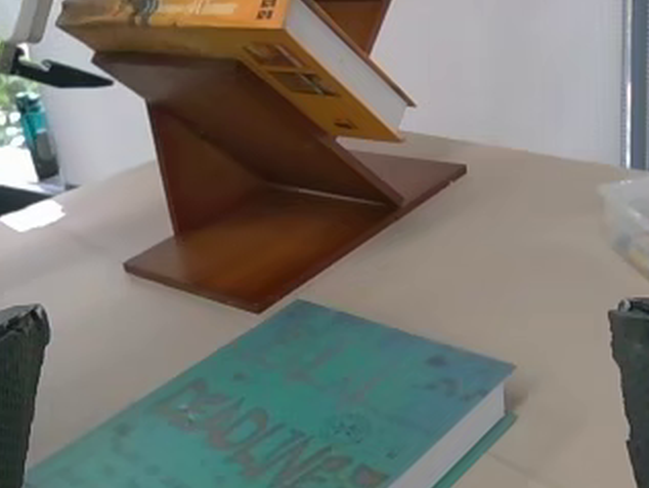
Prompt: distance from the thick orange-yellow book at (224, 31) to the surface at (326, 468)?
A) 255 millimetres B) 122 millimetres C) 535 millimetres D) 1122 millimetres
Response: A)

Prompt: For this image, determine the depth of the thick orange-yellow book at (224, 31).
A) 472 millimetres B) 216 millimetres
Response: A)

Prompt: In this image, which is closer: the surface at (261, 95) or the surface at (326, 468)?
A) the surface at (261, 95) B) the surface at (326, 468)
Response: B)

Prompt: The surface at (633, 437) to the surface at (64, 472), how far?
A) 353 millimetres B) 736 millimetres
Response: A)

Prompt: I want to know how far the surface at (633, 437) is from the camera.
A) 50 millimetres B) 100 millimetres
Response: B)

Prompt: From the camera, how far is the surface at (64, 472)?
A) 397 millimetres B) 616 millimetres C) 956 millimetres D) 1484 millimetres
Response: A)

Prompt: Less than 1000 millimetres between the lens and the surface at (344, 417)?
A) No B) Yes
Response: B)

